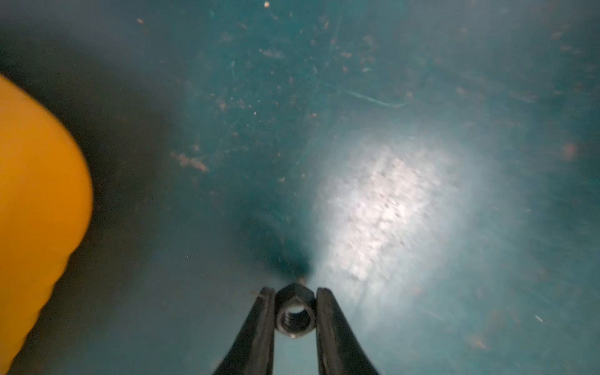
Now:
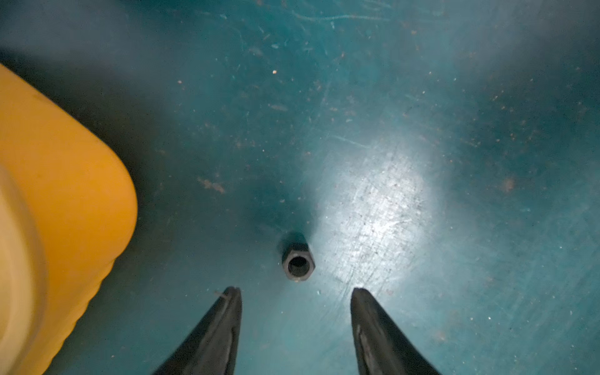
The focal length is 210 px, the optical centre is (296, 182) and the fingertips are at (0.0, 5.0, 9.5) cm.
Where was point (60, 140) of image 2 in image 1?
out of view
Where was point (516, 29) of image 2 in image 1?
out of view
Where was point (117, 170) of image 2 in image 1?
[50, 135]
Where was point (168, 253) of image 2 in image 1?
[139, 250]
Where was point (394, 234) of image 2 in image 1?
[423, 219]
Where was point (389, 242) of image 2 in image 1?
[418, 228]
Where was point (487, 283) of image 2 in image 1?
[538, 276]
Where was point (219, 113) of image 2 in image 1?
[195, 63]
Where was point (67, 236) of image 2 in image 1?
out of view
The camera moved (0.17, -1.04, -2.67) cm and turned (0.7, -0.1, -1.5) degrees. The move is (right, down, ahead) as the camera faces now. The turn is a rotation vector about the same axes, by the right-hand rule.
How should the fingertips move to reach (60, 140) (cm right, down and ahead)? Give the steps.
Match in image 1: out of view, so can't triangulate
Depth ≈ 8.4 cm
Right of the camera = (x − centre x) × depth / focal length = (60 − 296) × 8.4 / 210 = -9.4 cm
Down from the camera = (y − centre y) × depth / focal length = (140 − 182) × 8.4 / 210 = -1.7 cm
From the fingertips = (right, down, depth) − fingertips = (-9.4, -1.7, 8.4) − (0.0, 5.0, 9.5) = (-9.4, -6.7, -1.1) cm
Between the fingers? no
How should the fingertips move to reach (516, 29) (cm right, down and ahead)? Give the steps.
Match in image 1: out of view, so can't triangulate
Depth ≈ 10.8 cm
Right of the camera ≈ 11.3 cm
Down from the camera ≈ -7.4 cm
From the fingertips = (right, down, depth) − fingertips = (11.3, -7.4, 10.8) − (0.0, 5.0, 9.5) = (11.3, -12.4, 1.3) cm
Between the fingers? no
